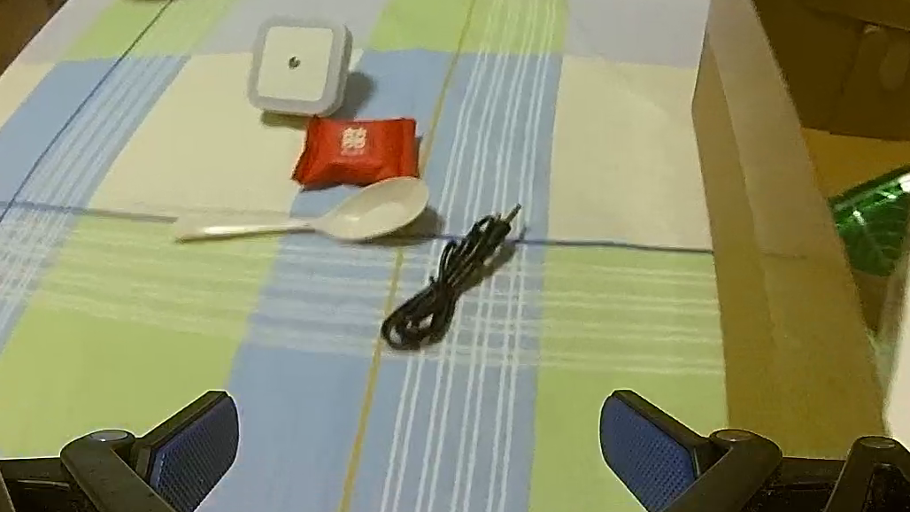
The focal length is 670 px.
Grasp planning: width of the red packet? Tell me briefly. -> 38 mm, roughly.
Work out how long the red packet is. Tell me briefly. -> Maybe 67 mm.
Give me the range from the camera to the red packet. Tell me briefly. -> Somewhere near 378 mm.
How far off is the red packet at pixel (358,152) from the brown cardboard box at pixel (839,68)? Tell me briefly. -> Just about 305 mm.
